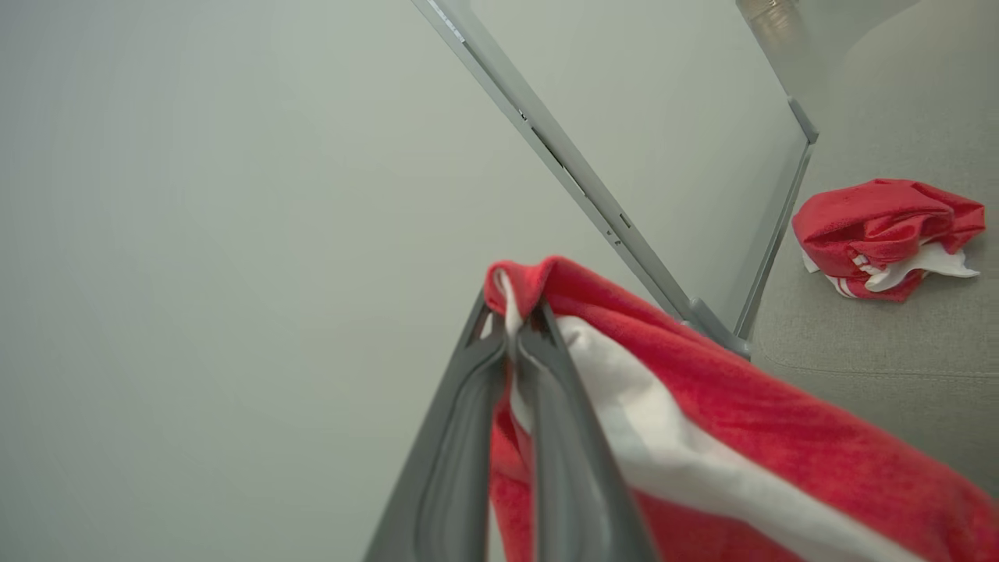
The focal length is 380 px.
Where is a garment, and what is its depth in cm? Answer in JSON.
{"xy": [883, 231], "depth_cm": 37.4}
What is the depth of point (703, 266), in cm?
87.0
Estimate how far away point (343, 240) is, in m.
0.48
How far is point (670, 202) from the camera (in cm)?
84.6
